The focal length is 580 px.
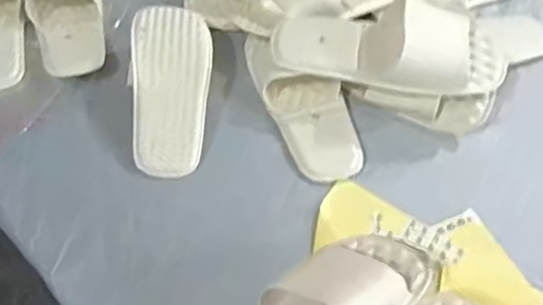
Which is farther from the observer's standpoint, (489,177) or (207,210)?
(489,177)

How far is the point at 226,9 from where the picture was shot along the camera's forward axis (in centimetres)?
81.2

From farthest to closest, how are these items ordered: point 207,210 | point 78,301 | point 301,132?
point 301,132, point 207,210, point 78,301

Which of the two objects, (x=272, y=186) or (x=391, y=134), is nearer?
(x=272, y=186)

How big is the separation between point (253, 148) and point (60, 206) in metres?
0.23

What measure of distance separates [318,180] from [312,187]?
1.4 centimetres

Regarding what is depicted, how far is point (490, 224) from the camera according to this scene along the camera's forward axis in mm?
675

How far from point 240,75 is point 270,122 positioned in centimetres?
8.2

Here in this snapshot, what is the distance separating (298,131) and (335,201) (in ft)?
0.32

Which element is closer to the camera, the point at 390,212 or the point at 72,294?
the point at 72,294

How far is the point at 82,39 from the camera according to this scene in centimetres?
73.2

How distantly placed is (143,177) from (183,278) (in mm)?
124

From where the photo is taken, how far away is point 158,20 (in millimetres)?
711

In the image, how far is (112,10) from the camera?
77.7 cm

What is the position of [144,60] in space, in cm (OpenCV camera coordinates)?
(-15.1, -10.9, 67.9)

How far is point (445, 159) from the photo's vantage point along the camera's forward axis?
71.9 centimetres

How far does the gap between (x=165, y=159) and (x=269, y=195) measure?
0.402 feet

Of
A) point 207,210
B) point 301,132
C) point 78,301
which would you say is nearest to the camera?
point 78,301

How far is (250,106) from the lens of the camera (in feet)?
2.35

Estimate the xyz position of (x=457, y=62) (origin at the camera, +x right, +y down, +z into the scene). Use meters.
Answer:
(0.204, -0.101, 0.684)

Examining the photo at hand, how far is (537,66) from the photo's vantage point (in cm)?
82.3

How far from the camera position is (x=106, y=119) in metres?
0.67

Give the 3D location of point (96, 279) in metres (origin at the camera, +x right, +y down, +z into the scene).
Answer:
(-0.179, 0.130, 0.577)
